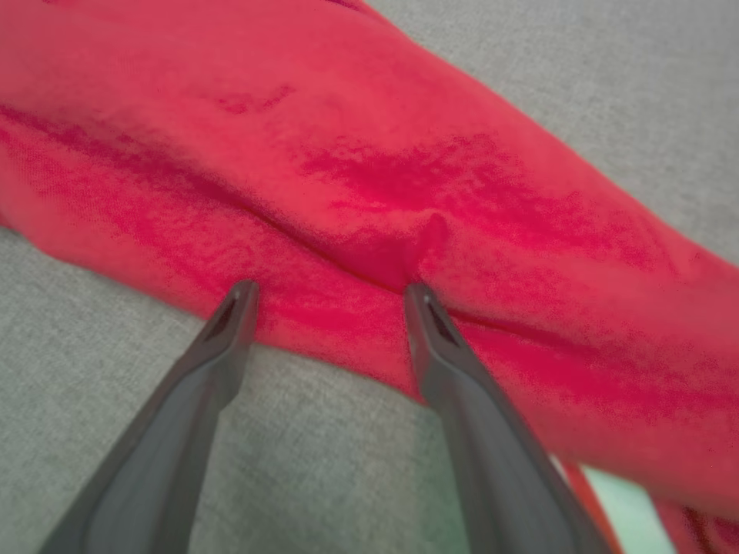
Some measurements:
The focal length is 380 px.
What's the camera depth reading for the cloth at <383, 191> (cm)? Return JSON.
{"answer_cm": 10.5}

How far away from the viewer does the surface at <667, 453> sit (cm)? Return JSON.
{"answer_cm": 9.1}

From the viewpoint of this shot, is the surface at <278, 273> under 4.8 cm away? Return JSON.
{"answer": false}

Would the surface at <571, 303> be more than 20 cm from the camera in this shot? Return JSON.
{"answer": false}

